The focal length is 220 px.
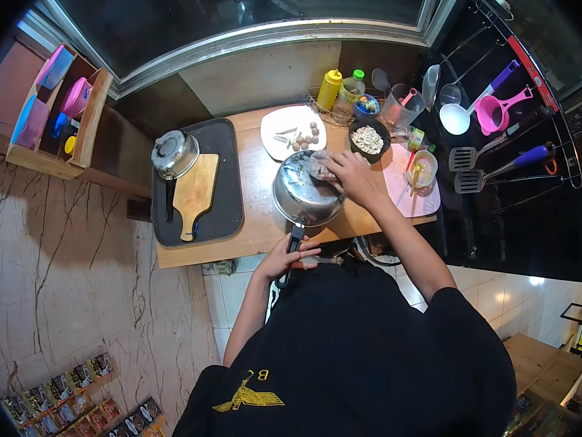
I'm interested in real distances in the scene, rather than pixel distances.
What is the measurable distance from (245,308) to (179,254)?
0.40 m

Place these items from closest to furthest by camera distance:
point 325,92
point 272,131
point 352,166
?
1. point 352,166
2. point 325,92
3. point 272,131

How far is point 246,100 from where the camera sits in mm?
752

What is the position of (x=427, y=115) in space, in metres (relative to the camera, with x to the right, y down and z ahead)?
(0.486, -0.377, 0.632)

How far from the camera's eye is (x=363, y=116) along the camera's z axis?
713 millimetres

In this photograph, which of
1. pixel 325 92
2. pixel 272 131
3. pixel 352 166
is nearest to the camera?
pixel 352 166

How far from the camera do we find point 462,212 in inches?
21.36

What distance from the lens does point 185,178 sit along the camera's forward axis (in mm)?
718

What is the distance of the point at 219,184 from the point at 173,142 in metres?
0.23

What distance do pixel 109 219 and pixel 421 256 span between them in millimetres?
1003

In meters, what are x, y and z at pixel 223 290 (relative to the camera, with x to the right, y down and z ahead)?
(-0.450, 0.477, 1.389)

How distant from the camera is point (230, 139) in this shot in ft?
2.47

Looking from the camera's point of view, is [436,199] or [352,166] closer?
[352,166]

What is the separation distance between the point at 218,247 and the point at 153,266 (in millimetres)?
497

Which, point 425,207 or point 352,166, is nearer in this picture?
point 352,166

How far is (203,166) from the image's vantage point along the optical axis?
0.72 metres

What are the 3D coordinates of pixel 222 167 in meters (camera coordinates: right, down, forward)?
(-0.237, -0.176, 0.738)

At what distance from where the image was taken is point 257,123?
2.483 ft

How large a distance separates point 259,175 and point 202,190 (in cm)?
20.0

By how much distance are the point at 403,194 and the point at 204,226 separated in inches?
27.44

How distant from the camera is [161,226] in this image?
70.9 cm

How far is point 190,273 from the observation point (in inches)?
50.32

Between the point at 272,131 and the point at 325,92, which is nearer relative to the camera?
the point at 325,92
